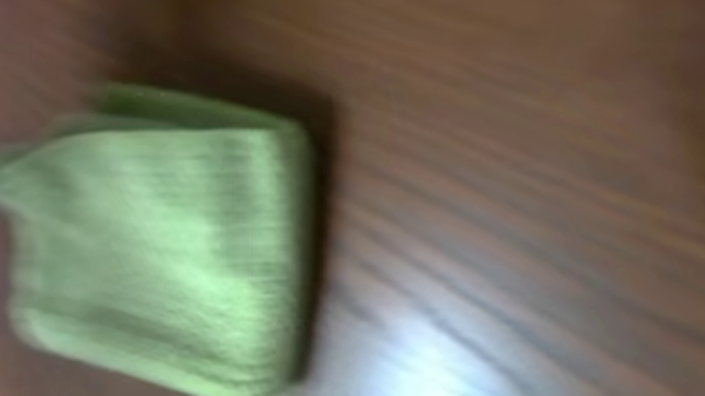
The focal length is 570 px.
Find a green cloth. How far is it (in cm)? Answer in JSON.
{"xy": [154, 203], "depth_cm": 25.0}
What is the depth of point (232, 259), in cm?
23.7
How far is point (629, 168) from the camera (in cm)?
19.6
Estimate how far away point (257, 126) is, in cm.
23.6
